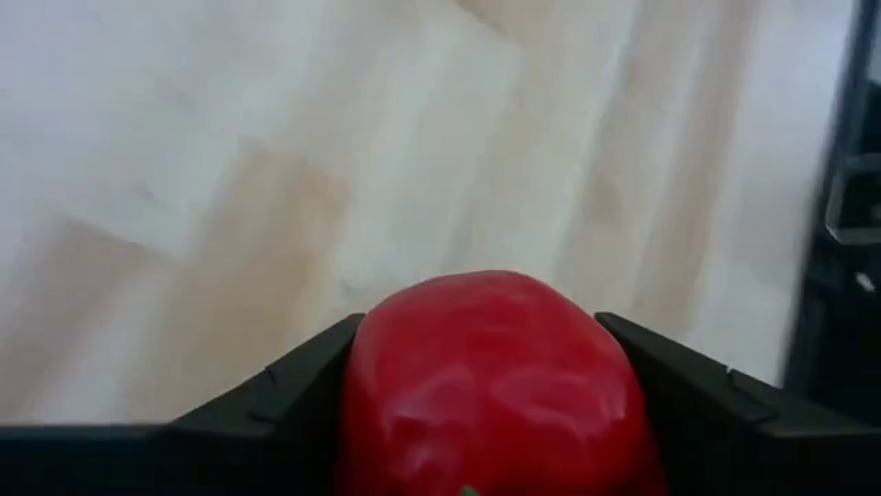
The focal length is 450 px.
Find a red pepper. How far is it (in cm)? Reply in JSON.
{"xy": [493, 404], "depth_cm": 6.7}
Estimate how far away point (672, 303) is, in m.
0.210
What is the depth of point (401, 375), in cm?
7.2
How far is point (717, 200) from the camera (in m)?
0.223
